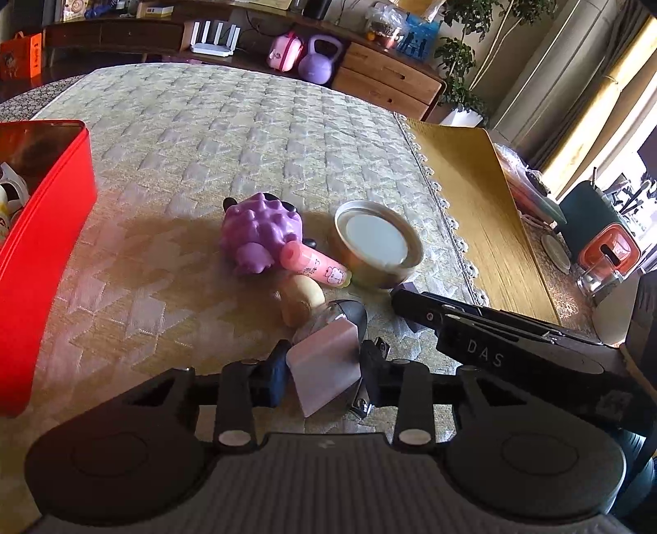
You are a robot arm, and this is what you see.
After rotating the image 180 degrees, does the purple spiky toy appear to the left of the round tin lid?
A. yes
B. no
B.
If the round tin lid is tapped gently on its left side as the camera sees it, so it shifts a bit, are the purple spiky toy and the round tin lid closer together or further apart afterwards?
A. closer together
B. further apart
B.
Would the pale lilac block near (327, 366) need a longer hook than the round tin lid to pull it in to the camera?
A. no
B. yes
A.
